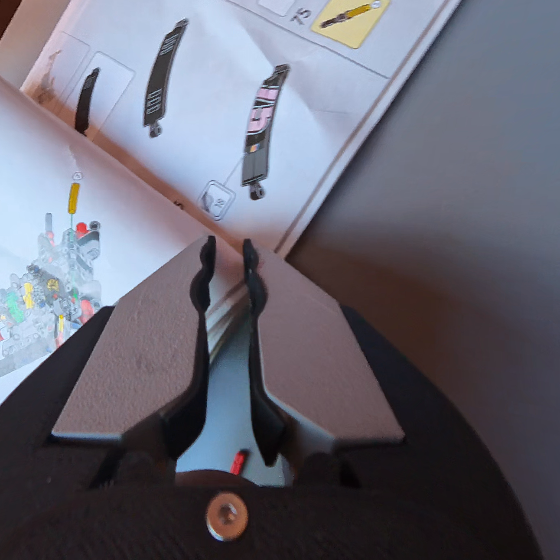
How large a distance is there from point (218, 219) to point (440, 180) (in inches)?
3.97

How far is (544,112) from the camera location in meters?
0.163

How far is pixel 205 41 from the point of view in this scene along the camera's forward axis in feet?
0.583

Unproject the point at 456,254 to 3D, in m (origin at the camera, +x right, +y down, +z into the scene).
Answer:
(0.072, -0.011, 0.161)

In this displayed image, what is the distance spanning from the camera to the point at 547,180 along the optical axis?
0.525 ft

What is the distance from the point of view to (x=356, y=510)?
0.175 ft

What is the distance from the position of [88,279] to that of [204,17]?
5.93 inches

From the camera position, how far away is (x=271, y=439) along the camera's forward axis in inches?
2.99

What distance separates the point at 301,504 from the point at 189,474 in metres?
0.130

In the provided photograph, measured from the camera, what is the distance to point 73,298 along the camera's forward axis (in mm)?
148

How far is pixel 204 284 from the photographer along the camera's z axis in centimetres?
10.7

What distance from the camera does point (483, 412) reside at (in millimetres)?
153

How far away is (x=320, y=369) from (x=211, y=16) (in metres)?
0.193

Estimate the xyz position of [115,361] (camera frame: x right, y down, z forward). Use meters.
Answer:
(-0.038, 0.018, 0.074)

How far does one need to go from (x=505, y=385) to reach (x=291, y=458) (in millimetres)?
116

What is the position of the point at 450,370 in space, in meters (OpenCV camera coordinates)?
(0.068, 0.037, 0.156)

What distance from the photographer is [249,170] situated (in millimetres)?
169
